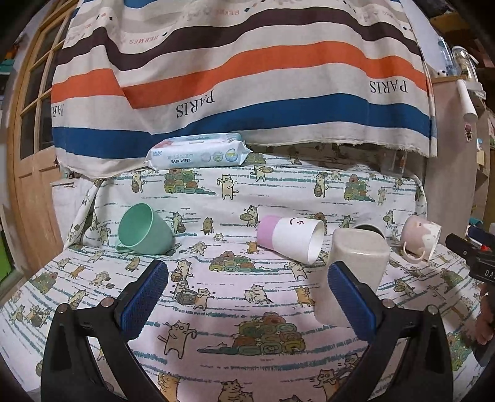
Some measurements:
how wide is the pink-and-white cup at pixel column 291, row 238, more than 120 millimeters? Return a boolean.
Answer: false
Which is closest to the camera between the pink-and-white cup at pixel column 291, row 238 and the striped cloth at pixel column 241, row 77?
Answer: Should be the pink-and-white cup.
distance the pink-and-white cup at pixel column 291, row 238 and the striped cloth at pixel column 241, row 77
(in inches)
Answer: Best guess: 14.4 inches.
